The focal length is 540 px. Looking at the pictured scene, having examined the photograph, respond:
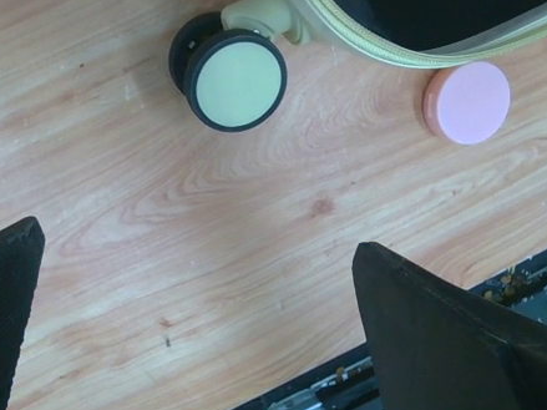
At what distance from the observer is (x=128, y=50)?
0.985 ft

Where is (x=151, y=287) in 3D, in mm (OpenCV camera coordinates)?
(-81, 54, 349)

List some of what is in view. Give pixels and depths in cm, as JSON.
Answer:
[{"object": "cream wheel", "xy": [233, 85], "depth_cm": 27.4}]

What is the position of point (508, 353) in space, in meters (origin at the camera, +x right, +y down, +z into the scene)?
(0.034, 0.021, 0.085)

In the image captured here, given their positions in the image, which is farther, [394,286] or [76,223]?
[76,223]

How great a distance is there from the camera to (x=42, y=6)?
10.92 inches

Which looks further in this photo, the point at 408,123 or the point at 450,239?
the point at 450,239

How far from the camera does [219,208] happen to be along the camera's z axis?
1.143 ft

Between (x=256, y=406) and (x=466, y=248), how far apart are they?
0.638 feet

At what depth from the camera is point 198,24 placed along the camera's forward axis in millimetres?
290

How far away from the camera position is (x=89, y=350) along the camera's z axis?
34.8 centimetres

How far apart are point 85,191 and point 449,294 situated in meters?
0.25

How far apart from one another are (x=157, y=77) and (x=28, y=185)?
10.0 centimetres

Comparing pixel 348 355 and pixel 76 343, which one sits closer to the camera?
pixel 76 343

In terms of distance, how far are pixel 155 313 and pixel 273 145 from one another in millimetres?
136

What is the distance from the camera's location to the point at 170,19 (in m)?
0.30

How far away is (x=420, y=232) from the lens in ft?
1.33

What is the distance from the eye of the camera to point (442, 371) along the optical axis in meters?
0.10
